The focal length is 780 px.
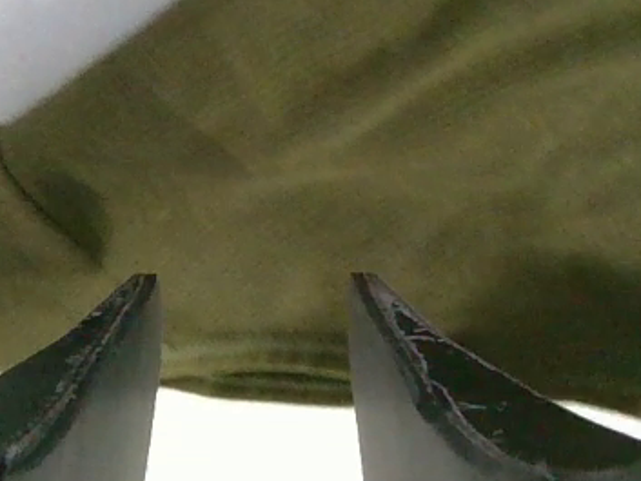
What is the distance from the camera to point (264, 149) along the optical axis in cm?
14.9

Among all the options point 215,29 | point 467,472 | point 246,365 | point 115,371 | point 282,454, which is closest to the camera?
point 467,472

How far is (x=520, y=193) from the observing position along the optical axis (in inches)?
6.73

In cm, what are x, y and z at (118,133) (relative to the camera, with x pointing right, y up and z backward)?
(-3.8, 2.0, -14.4)

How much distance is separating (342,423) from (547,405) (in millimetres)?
131

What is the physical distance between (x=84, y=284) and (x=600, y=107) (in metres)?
0.109

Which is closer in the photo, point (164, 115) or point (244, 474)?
point (164, 115)

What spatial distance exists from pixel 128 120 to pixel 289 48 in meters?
0.033

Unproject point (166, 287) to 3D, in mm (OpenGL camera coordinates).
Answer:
(-34, -10, -170)

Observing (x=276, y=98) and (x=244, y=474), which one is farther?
(x=244, y=474)

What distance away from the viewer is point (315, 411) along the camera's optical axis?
0.210 meters

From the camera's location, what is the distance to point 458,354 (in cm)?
10.3

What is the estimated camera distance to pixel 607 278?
18.3 centimetres

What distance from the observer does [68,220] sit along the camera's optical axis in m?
0.150

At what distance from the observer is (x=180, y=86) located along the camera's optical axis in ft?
0.460

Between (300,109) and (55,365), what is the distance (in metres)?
0.069

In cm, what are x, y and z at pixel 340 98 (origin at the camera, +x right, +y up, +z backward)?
(0.3, 2.6, -14.4)

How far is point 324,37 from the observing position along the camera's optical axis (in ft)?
0.451

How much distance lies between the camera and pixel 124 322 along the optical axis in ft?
0.367

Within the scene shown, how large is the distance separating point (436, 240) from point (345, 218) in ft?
0.072

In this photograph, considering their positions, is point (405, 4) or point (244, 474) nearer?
point (405, 4)

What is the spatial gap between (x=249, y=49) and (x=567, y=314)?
0.099 meters

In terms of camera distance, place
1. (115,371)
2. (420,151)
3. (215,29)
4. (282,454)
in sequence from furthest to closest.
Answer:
(282,454), (420,151), (215,29), (115,371)
